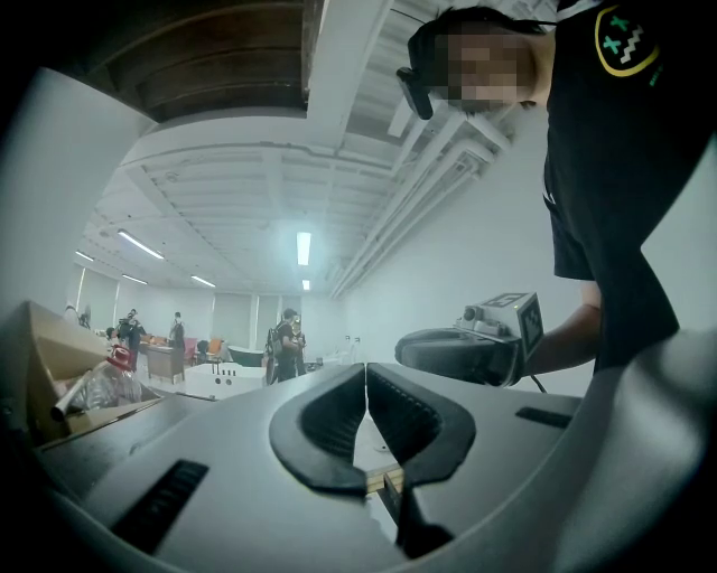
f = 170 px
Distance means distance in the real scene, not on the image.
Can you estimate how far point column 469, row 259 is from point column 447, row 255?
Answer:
0.28 m
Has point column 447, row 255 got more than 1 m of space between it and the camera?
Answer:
yes
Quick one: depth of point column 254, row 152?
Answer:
1.16 m
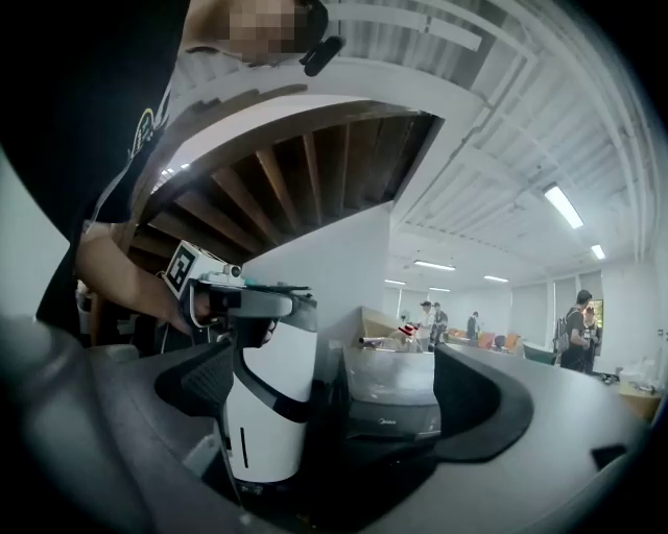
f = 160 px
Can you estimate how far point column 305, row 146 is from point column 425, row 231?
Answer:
2.62 m
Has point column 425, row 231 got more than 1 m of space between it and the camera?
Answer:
yes
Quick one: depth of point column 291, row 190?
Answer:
1.27 m
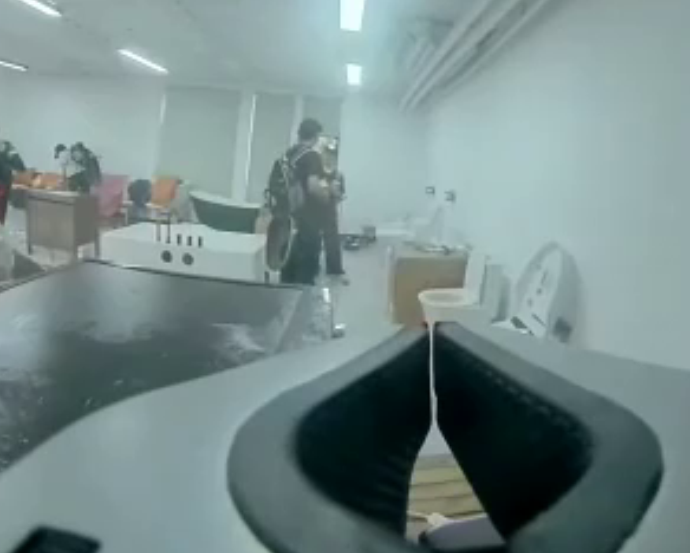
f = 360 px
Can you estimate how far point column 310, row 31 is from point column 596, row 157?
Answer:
3.24 m
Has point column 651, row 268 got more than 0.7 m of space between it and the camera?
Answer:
yes
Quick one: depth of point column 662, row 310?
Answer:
1.21 m
